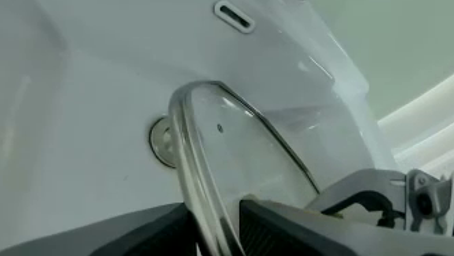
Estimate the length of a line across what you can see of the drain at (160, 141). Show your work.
Actual span ≈ 5.0 cm
Edge pixels: (157, 120), (164, 165)
Span in the image = √((164 − 157)² + (165 − 120)²) = 46 px
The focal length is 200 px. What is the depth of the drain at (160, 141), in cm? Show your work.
Distance = focal length × actual span ÷ span in the image = 200 × 5.0 ÷ 46 = 21.7 cm
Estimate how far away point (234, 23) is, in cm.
22.1
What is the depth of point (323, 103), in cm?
35.9
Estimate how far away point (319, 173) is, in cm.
34.2
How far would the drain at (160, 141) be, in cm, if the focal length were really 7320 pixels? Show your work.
Distance = focal length × actual span ÷ span in the image = 7320 × 5.0 ÷ 46 = 795.7 cm
